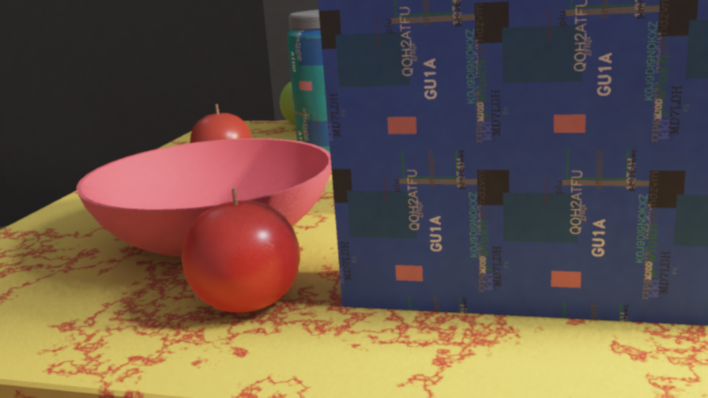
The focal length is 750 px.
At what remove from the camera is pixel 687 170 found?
15.06 inches

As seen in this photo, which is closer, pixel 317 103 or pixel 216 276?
pixel 216 276

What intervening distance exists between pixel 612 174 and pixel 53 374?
315 millimetres

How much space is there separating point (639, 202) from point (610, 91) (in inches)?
2.42

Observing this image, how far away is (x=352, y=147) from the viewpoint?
0.422 metres

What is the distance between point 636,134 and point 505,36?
8.3cm

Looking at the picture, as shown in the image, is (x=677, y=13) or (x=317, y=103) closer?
(x=677, y=13)

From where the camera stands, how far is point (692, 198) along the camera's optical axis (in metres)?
0.386

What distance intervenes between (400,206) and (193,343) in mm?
140

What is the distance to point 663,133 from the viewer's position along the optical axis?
1.246 feet

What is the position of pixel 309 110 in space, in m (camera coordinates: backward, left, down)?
(-0.782, 0.046, -0.092)

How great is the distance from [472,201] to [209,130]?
1.285 ft

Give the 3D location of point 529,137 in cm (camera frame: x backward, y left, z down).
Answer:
(-39.7, -9.2, -3.3)

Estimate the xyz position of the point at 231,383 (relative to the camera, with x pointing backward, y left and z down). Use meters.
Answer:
(-0.384, 0.062, 0.094)

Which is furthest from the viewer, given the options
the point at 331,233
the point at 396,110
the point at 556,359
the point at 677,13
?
the point at 331,233

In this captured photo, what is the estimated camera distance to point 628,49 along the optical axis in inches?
14.61

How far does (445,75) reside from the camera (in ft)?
1.302

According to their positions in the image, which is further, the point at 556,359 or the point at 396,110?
the point at 396,110

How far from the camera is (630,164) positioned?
38.9cm

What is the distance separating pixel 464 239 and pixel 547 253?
46 mm

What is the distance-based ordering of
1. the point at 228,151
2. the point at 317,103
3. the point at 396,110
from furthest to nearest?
the point at 317,103 → the point at 228,151 → the point at 396,110

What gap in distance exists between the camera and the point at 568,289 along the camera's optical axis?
41.8cm

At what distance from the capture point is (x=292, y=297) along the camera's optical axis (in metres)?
0.476
